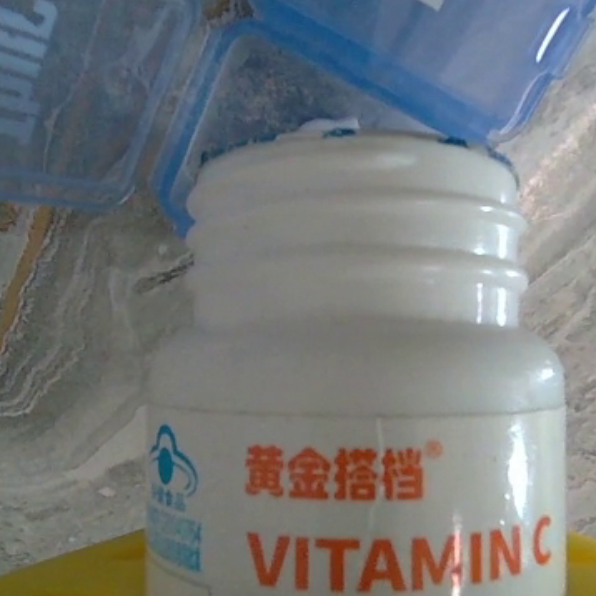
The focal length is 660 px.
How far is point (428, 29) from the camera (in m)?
0.077
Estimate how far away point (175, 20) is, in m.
0.093
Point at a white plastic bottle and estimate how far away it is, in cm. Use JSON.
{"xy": [357, 505], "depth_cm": 5.6}
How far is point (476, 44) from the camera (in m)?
0.079
